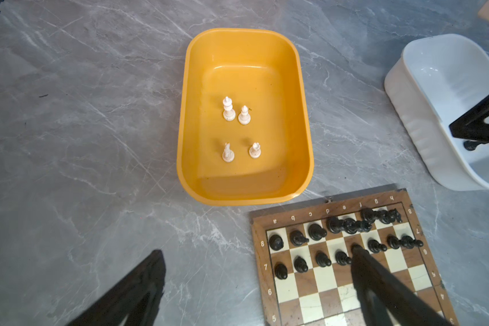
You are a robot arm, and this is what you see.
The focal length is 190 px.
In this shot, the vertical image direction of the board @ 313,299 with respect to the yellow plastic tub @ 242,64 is down.
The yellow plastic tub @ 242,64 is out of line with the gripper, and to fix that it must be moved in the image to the right.
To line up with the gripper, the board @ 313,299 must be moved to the left in this image.
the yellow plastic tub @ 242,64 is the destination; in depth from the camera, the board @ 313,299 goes farther
